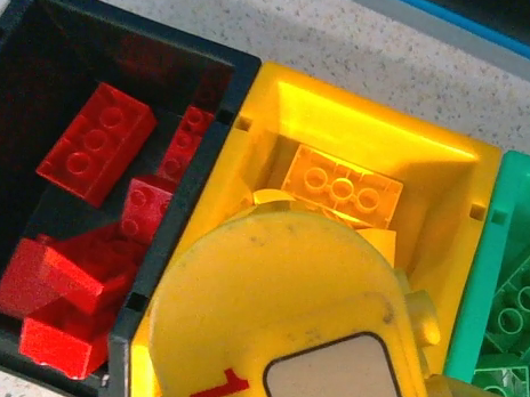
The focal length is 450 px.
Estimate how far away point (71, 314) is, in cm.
19.7
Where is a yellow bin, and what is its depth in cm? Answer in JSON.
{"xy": [353, 105], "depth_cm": 20.6}
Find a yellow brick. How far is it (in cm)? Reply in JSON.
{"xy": [342, 191], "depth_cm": 25.3}
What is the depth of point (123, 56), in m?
0.231
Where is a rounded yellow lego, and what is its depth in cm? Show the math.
Location: (284, 339)
Endpoints: (161, 396), (414, 343)
Span in pixels = √((414 - 161)² + (396 - 343)²) = 258 px
Real span ≈ 3.9 cm
Distance from the camera = focal length · real span / span in pixels = 450 · 3.9 / 258 = 6.8 cm
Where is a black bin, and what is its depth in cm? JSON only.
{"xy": [125, 31], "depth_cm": 21.1}
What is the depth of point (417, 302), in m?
0.077
